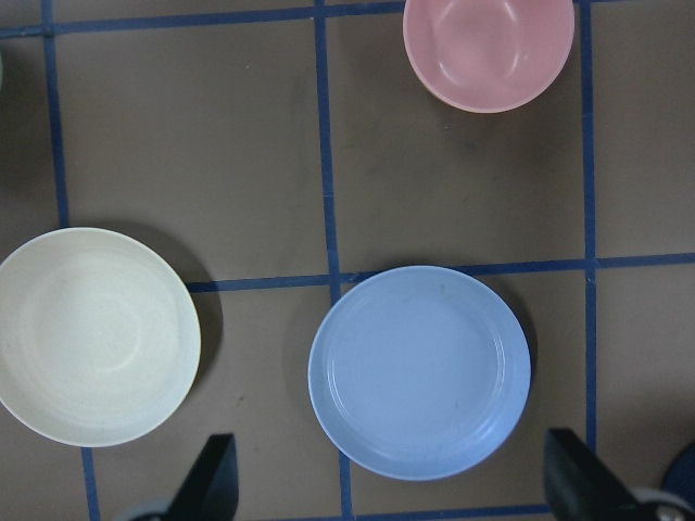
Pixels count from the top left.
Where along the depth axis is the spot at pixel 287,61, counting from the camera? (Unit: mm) The picture puts the spot at pixel 287,61 at a depth of 457 mm.
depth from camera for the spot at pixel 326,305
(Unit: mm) The spot at pixel 326,305 lies at roughly 475 mm from the camera.
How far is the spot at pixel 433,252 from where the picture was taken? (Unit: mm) The z-distance from the camera to the spot at pixel 433,252 is 472 mm.
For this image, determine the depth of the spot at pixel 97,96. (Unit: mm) From the lens, the spot at pixel 97,96 is about 459 mm away.
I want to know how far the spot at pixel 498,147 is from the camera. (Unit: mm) The depth of the spot at pixel 498,147 is 464 mm.
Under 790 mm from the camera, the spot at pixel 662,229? Yes.
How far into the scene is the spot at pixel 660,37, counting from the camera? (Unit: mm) The camera sees the spot at pixel 660,37 at a depth of 456 mm.
